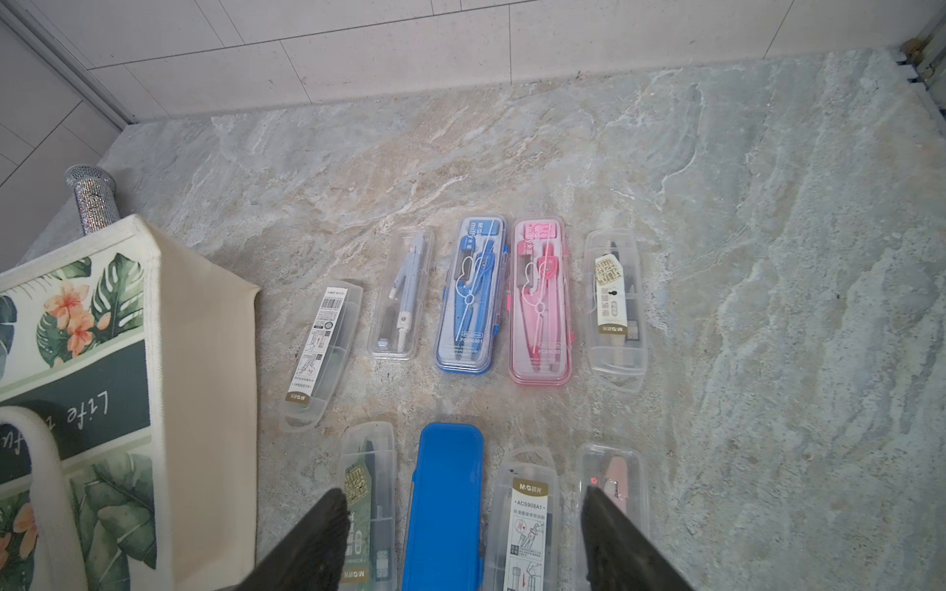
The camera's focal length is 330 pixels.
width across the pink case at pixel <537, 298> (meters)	0.054
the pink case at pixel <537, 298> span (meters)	0.152
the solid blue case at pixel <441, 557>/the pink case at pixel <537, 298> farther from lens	pink case
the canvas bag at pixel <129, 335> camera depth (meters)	0.250
